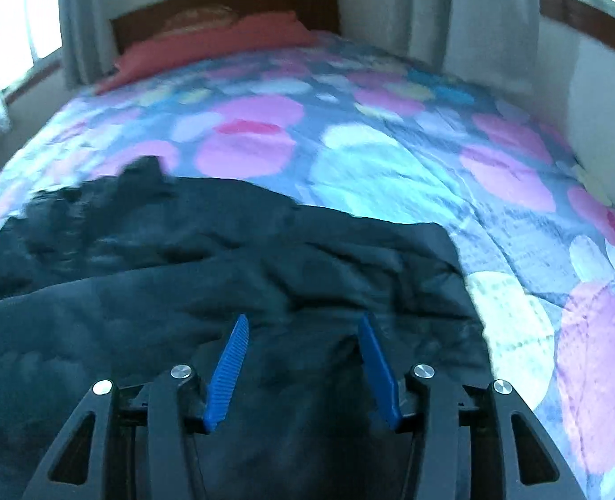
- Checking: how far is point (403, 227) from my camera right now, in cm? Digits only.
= 15.2
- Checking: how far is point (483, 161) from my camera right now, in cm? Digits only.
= 27.2
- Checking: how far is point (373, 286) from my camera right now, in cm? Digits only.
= 13.8
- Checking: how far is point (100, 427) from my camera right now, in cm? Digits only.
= 4.2
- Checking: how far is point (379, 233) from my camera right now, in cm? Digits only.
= 15.2
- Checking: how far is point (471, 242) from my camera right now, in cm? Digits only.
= 19.2
